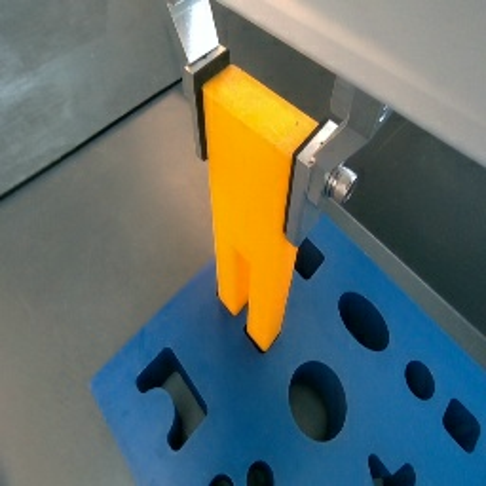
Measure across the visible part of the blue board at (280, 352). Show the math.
Physical size: about 26.8 cm
Opposite edges: (120, 352), (462, 352)
Size in the image = 462 - 120 = 342 px
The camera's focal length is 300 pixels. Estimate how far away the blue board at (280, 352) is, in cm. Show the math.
Depth = focal length * physical size / size in the image = 300 * 26.8 / 342 = 23.5 cm
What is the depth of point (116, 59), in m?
0.410
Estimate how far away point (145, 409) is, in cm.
20.8
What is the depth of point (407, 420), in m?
0.211
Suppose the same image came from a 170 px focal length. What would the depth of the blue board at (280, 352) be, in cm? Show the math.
Depth = focal length * physical size / size in the image = 170 * 26.8 / 342 = 13.3 cm
